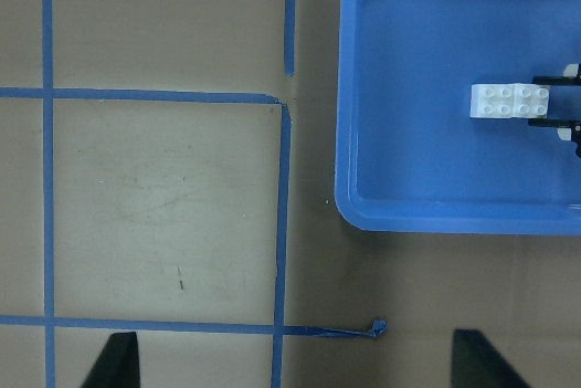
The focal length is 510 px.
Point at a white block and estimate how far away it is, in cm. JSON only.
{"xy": [494, 101], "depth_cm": 48.6}
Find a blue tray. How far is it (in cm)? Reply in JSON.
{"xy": [440, 20], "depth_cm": 49.8}
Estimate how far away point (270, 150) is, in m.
0.52
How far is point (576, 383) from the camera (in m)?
0.53
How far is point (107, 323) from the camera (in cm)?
53.9
